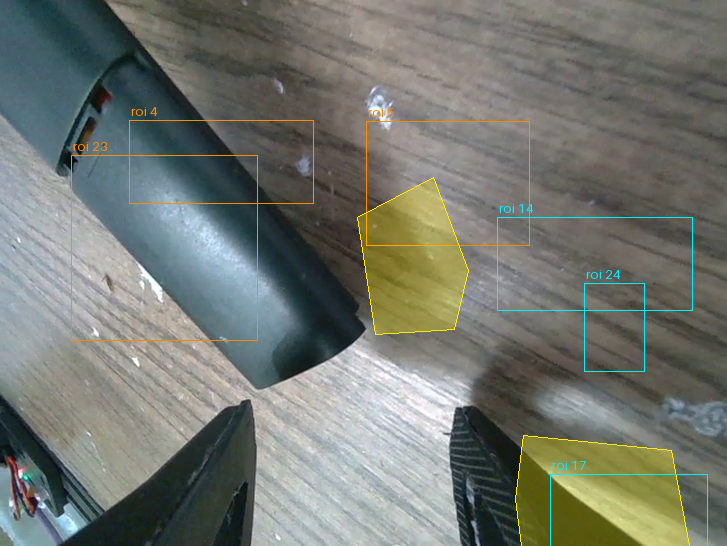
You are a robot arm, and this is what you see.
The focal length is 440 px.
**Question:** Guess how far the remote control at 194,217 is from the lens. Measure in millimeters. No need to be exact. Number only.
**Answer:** 84

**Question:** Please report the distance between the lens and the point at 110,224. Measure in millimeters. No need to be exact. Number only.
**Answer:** 95

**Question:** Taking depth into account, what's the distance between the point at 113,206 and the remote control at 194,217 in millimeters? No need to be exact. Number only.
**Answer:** 21

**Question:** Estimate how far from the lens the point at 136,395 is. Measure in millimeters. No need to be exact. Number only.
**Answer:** 207

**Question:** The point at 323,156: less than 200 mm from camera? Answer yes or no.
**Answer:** Yes

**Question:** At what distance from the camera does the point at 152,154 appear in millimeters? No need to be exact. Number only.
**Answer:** 81

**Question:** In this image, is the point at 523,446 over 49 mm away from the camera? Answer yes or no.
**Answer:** Yes

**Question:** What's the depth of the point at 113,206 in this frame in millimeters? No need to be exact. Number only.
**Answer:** 90

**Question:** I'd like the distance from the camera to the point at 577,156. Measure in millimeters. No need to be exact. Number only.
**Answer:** 68

